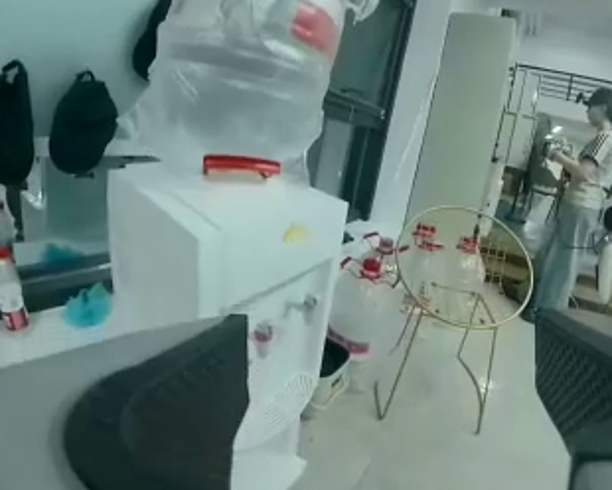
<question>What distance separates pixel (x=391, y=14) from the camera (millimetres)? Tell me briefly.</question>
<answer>1419mm, roughly.</answer>
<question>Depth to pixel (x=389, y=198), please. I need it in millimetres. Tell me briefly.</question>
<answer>Pixel (x=389, y=198) sits about 1870mm away.</answer>
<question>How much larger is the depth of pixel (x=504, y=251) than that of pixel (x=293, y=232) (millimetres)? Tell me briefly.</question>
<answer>My estimate is 1880mm.</answer>
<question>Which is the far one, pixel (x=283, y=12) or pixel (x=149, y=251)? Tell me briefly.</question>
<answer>My answer is pixel (x=149, y=251).</answer>
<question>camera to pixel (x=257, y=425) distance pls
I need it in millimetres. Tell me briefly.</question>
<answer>I'd estimate 540mm.</answer>
